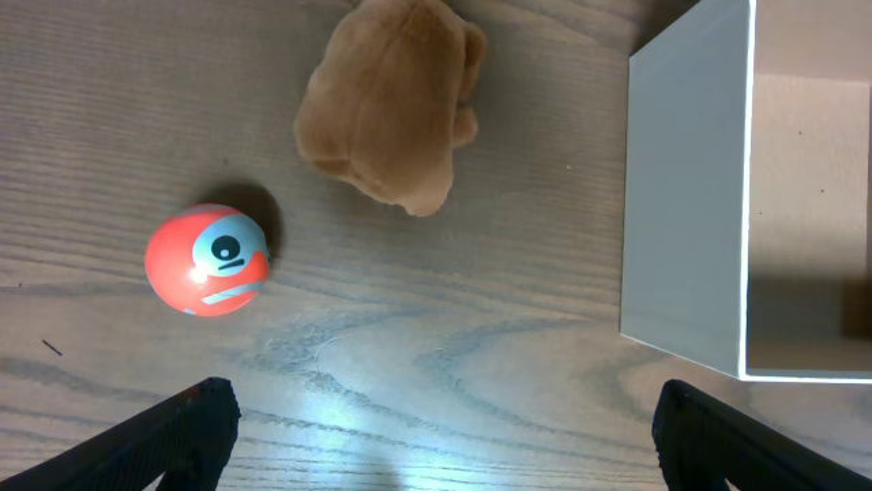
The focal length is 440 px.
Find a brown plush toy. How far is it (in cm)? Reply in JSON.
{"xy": [386, 116], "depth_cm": 20.3}
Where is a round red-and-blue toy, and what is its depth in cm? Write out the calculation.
Location: (207, 254)
Edge pixels: (183, 211), (233, 310)
Size in pixels = sqrt((233 - 183)^2 + (310 - 211)^2) = 111 px
Real size: about 5.6 cm
Depth = focal length * real size / size in pixels = 440 * 5.6 / 111 = 22.2 cm
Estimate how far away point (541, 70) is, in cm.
28.9
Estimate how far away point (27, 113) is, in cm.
25.3
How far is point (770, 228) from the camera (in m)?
0.31
